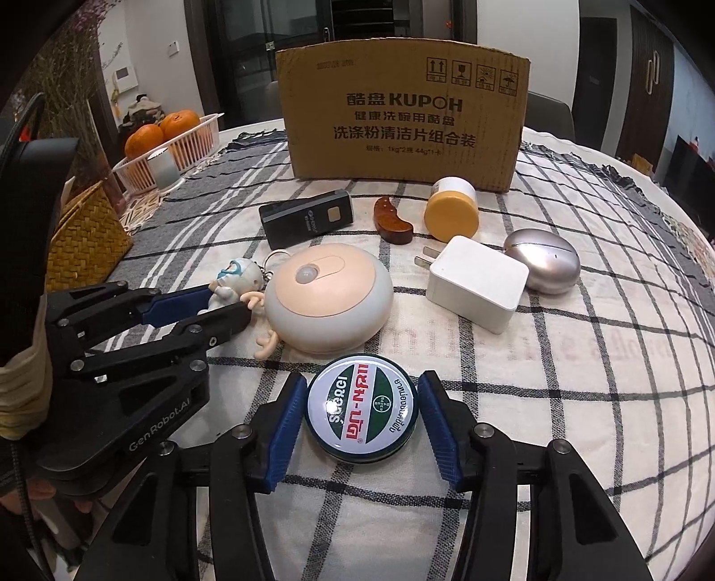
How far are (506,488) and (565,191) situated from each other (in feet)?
1.215

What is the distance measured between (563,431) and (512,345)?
59mm

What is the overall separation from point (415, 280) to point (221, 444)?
0.469 feet

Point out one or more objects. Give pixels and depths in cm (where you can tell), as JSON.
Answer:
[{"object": "round green-and-white tin", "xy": [363, 414], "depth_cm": 10.3}, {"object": "cardboard box", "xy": [402, 112], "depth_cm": 19.7}, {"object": "woven basket", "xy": [85, 237]}, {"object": "yellow-capped jar", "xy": [452, 210], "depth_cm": 17.4}, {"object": "silver oval case", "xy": [543, 262], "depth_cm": 14.7}, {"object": "white charger", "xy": [476, 282], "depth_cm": 14.0}]

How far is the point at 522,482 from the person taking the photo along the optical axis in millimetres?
61

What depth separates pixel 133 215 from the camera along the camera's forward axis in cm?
30.9

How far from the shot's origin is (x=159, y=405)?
69 millimetres

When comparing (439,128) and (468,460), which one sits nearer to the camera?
(468,460)

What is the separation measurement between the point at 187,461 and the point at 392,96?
27.3 centimetres

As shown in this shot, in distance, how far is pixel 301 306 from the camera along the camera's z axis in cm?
12.8

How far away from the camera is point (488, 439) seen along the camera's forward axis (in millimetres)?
69

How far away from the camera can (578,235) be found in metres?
0.202

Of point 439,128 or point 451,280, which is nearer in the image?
point 451,280

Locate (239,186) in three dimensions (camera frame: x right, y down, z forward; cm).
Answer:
(-15.0, -14.9, 29.1)

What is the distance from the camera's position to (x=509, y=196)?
0.243 meters

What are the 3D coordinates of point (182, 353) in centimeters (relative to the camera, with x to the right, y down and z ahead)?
(-7.7, 2.0, 9.9)

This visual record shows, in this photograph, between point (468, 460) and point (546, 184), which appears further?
point (546, 184)

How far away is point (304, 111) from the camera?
209 millimetres
